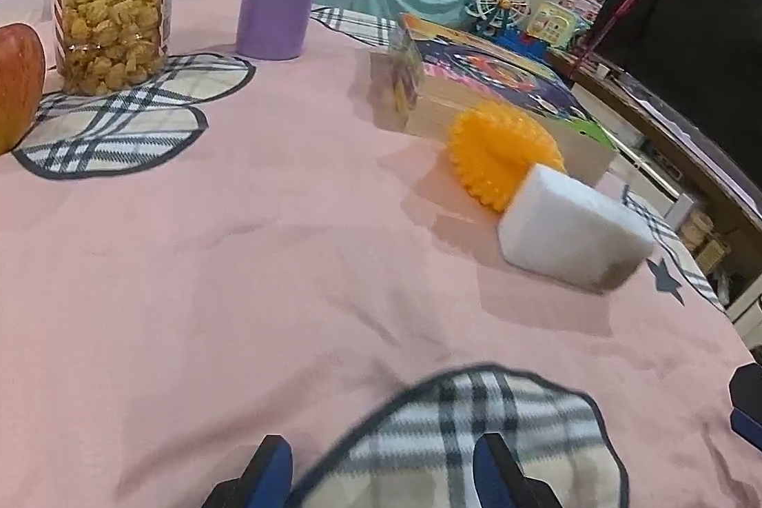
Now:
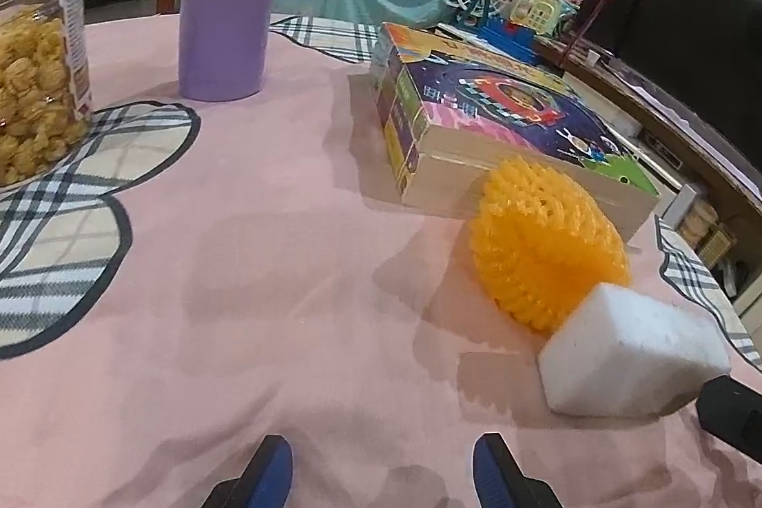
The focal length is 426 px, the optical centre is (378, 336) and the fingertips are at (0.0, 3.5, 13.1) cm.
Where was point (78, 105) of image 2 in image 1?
[162, 44]
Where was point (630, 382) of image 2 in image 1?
[564, 237]
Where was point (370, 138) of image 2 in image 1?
[383, 96]
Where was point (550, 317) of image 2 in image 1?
[505, 200]
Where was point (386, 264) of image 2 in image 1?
[387, 157]
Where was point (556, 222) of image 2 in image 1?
[505, 128]
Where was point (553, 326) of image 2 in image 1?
[506, 205]
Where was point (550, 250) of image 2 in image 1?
[503, 148]
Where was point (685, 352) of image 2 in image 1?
[606, 215]
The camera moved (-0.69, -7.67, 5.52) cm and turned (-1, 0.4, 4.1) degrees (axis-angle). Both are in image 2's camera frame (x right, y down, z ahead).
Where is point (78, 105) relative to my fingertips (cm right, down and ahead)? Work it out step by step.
Same point in image 1: (162, 44)
Lens distortion: too large to triangulate
Depth by eye ≈ 17.0 cm
Right of the camera ≈ -17.1 cm
Down from the camera ≈ -13.2 cm
Offset = (right, down, depth) - fingertips = (-17.1, -13.2, 17.0) - (0.0, 3.5, 13.1) = (-17.1, -16.7, 3.9) cm
Would closing now pinch that exact spot? no
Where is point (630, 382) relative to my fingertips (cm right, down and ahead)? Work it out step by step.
Same point in image 1: (564, 237)
Lens distortion: too large to triangulate
Depth by eye ≈ 13.6 cm
Right of the camera ≈ 9.2 cm
Down from the camera ≈ 1.7 cm
Offset = (right, down, depth) - fingertips = (9.2, 1.7, 13.6) - (0.0, 3.5, 13.1) = (9.2, -1.8, 0.5) cm
Would closing now pinch that exact spot? no
